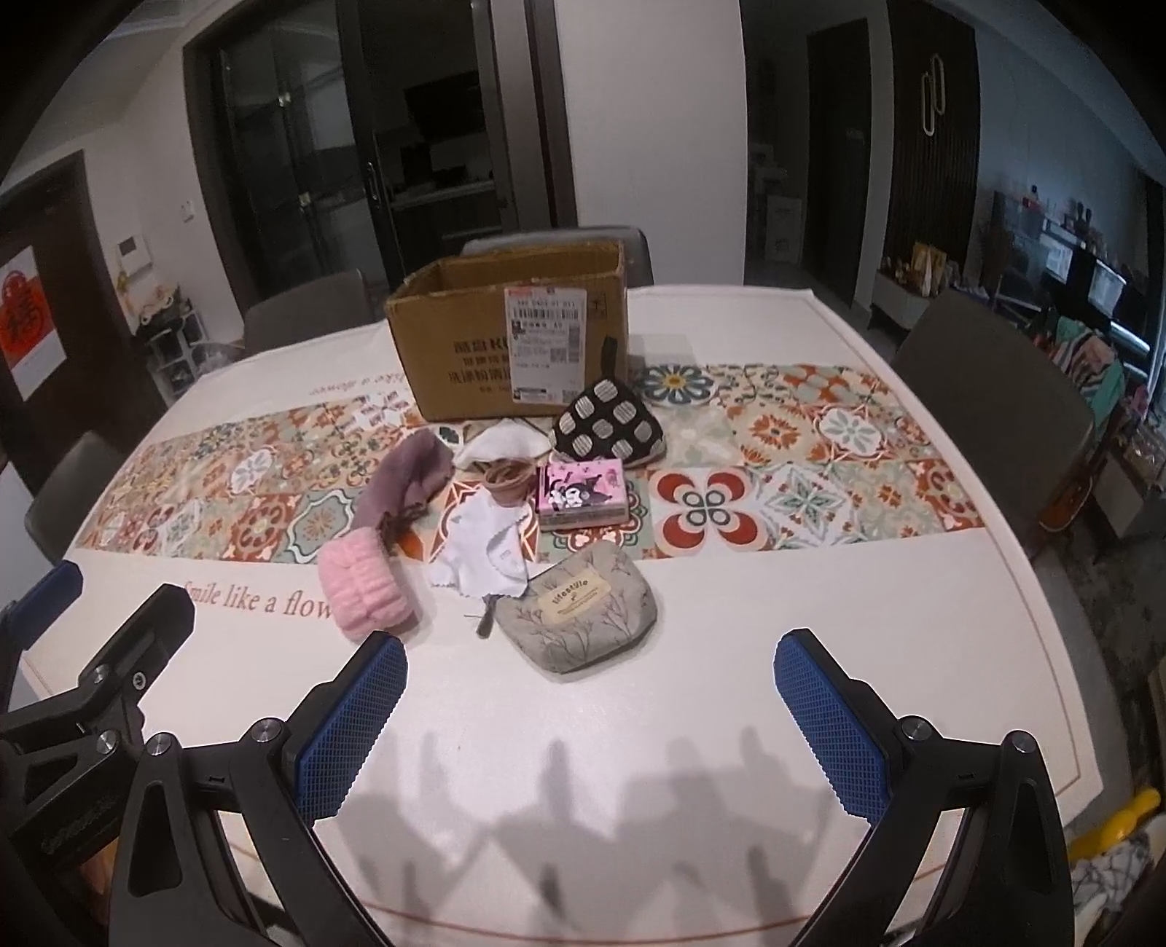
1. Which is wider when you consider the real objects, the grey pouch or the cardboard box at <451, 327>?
the cardboard box
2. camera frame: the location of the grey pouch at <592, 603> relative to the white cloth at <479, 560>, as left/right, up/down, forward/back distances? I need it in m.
0.087 meters to the right, 0.023 meters down, 0.043 meters back
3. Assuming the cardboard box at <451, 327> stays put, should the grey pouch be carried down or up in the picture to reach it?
up
